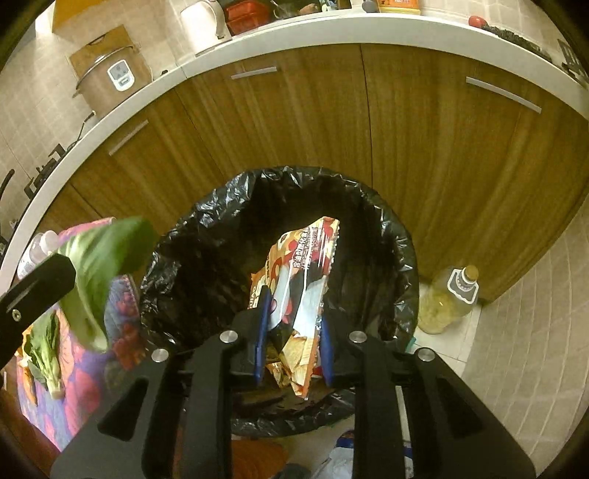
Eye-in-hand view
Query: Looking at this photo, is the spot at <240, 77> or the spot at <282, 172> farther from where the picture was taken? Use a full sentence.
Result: Between the spot at <282, 172> and the spot at <240, 77>, the one that lies farther from the camera is the spot at <240, 77>.
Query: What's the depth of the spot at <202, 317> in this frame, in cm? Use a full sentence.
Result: The estimated depth of the spot at <202, 317> from the camera is 25.6 cm.
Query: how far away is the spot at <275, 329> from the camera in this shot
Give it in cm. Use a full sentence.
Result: The spot at <275, 329> sits 9.9 cm from the camera.
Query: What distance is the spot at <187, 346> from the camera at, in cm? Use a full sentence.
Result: The camera's distance to the spot at <187, 346> comes out to 20.6 cm.
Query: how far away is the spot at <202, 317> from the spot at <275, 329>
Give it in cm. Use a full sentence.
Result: The segment joining the spot at <275, 329> and the spot at <202, 317> has a length of 19.7 cm.
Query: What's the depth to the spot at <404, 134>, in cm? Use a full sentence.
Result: The spot at <404, 134> is at a depth of 36.1 cm.
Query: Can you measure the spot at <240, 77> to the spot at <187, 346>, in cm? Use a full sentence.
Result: A string stretched from the spot at <240, 77> to the spot at <187, 346> would measure 55.3 cm.
